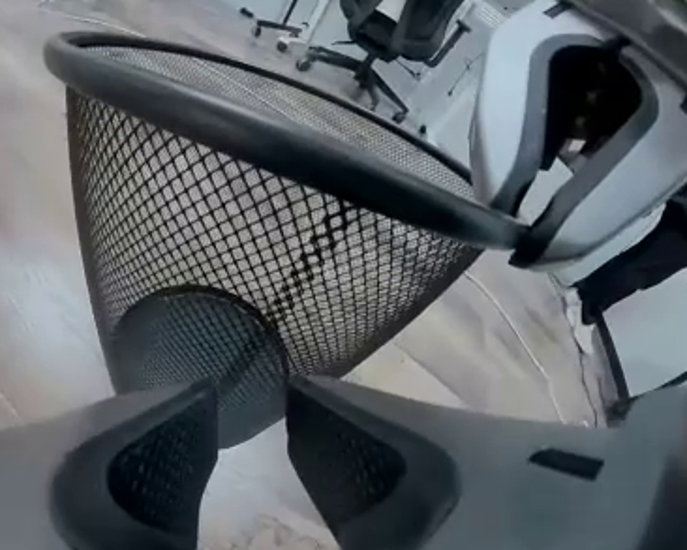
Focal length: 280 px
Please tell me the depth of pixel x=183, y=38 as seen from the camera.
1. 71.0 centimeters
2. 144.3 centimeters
1
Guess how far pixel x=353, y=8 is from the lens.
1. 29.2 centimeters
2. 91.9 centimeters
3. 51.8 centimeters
2
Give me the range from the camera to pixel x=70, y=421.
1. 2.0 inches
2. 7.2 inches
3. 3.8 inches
1
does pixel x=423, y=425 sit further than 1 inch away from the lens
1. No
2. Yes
2
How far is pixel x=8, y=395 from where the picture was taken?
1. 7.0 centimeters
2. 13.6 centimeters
2
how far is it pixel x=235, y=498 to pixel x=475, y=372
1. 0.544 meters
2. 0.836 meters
1
